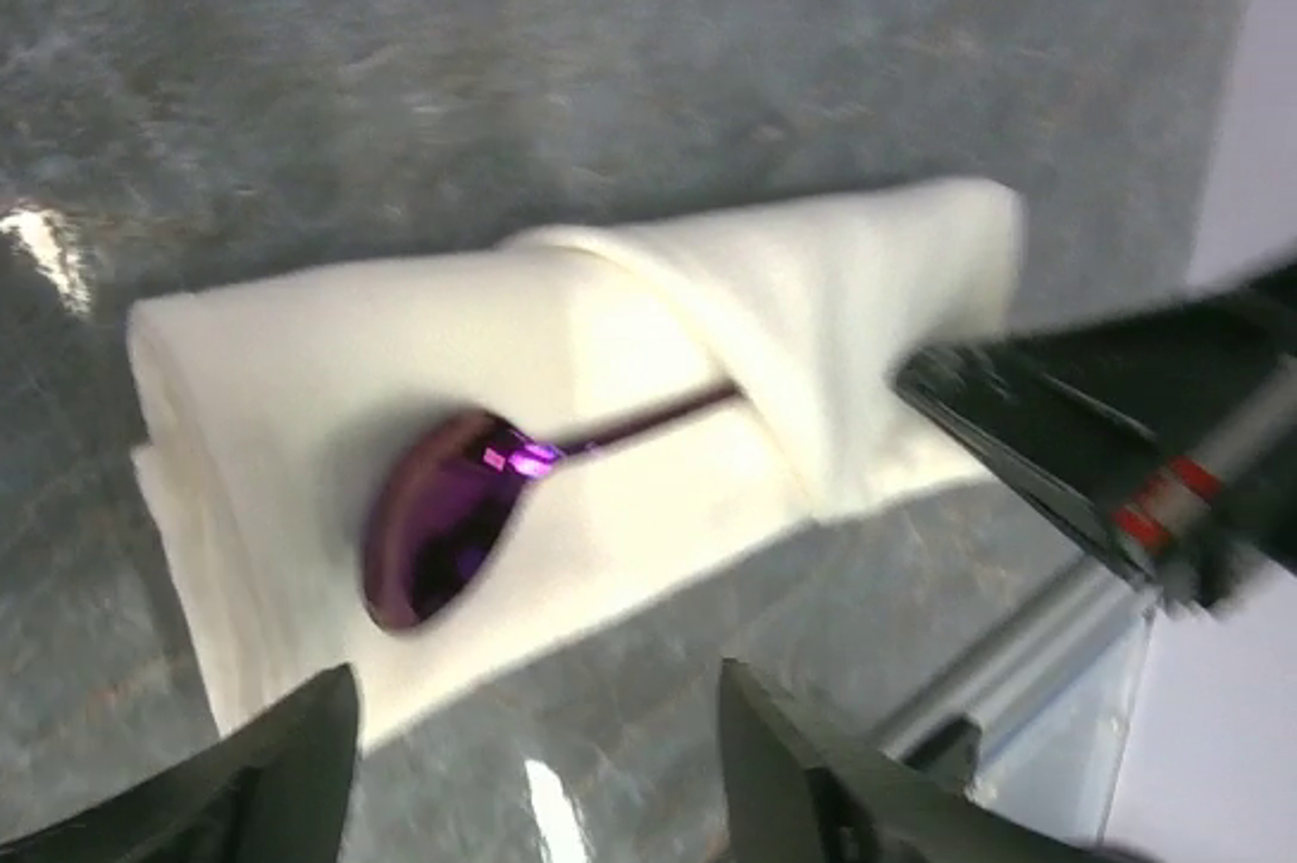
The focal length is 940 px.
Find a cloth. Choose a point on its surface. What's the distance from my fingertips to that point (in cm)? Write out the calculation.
Where the fingertips would meet: pixel (537, 690), depth ≈ 14.9 cm
Cloth: pixel (287, 389), depth ≈ 15.2 cm
Forward = object depth - fingertip depth = 15.2 - 14.9 = 0.3 cm
Right of the fingertips ≈ -4.1 cm
Down from the fingertips ≈ -4.8 cm
Distance = sqrt(forward^2 + right^2 + down^2) = sqrt(0.3^2 + (-4.1)^2 + (-4.8)^2) = 6.3 cm
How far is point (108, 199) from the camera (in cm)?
14.3
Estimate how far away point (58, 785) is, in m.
0.170
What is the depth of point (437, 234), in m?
0.180
